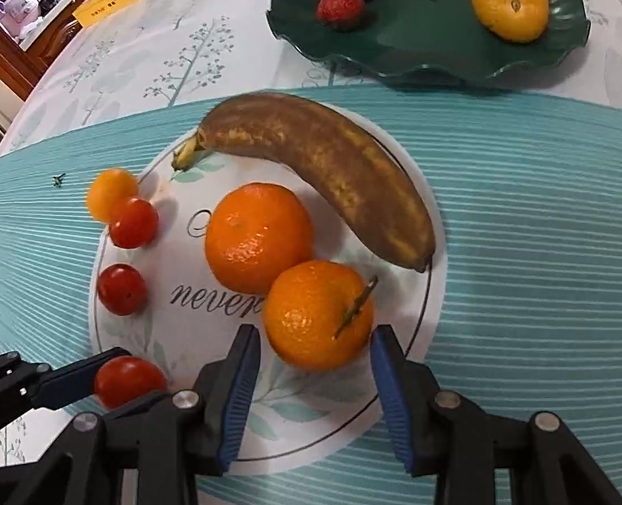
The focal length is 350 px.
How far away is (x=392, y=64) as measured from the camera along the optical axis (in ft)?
0.54

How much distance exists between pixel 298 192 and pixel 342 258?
42mm

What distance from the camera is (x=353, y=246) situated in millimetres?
151

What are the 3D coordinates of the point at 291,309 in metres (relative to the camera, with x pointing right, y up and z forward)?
(-0.006, -0.019, 0.111)

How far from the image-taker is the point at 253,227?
126 mm

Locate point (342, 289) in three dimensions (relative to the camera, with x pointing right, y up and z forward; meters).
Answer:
(0.010, -0.012, 0.114)

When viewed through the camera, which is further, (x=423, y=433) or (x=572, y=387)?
(x=572, y=387)

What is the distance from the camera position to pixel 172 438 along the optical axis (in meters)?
0.06

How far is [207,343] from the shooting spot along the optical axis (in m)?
0.15

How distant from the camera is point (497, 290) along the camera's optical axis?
0.415 feet

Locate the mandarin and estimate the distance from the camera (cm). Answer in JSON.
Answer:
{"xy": [318, 316], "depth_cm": 10.9}

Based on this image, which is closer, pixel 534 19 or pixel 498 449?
pixel 498 449

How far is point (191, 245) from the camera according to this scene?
0.18 metres

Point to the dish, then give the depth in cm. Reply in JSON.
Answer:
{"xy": [427, 36], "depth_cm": 18.2}

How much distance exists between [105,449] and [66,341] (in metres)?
0.16

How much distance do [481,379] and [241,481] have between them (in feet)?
0.36

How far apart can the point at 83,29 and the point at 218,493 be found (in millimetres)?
778

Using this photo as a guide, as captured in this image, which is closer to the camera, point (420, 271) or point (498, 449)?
point (498, 449)

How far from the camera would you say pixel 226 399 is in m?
0.08
